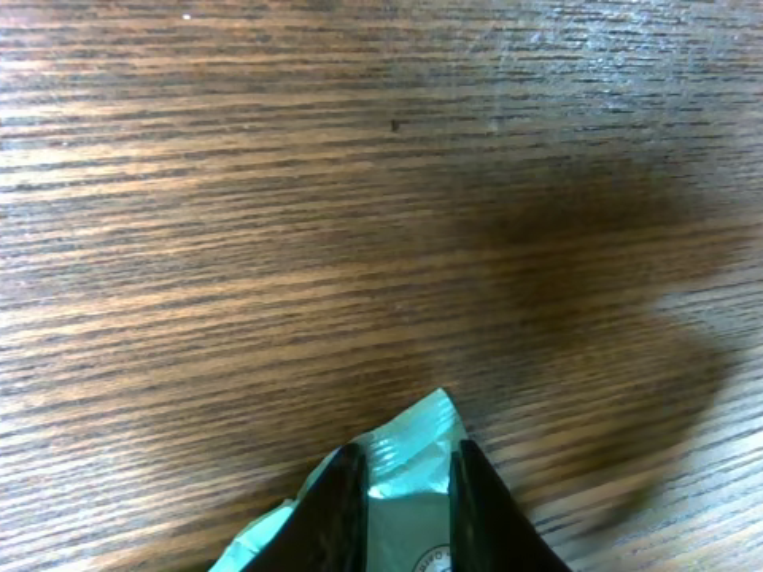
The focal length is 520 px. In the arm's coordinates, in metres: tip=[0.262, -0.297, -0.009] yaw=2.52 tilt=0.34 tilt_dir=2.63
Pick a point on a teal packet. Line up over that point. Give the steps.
Teal packet: at (410, 445)
Where the gripper would land: (404, 469)
Offset right in the picture ≈ 0.002 m
Offset up in the picture ≈ 0.004 m
Picture right, in the arm's axes = (cos(yaw), sin(yaw)) = (cos(2.52), sin(2.52)) = (-0.813, 0.582)
Picture up, in the arm's axes = (-sin(yaw), cos(yaw)) = (-0.582, -0.813)
Move = offset right · picture right + offset up · picture up = 0.002 · (-0.813, 0.582) + 0.004 · (-0.582, -0.813) = (-0.004, -0.002) m
New position = tip + move = (0.262, -0.297) + (-0.004, -0.002) = (0.258, -0.299) m
Length of the move = √((-0.004)² + (-0.002)²) = 0.004 m
Lined up to begin with (within 0.02 m)? 0.004 < 0.02, so yes
